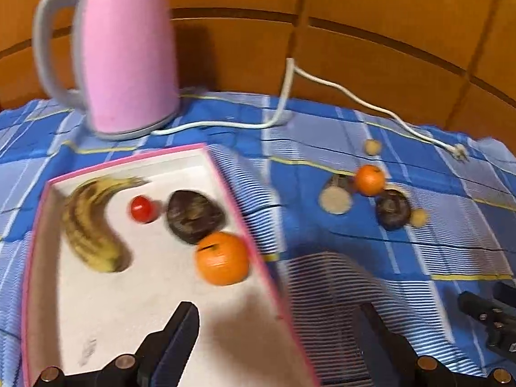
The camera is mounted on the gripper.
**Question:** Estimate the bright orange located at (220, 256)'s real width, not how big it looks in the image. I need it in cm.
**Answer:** Around 3.8 cm, I'd say.

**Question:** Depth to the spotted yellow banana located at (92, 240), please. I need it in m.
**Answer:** I'd say 0.189 m.

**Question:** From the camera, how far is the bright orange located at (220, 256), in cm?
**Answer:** Its depth is about 18.8 cm.

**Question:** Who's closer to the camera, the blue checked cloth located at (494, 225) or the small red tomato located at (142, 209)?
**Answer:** Looks like the small red tomato.

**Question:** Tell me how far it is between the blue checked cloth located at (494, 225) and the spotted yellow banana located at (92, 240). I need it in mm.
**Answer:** ~515 mm

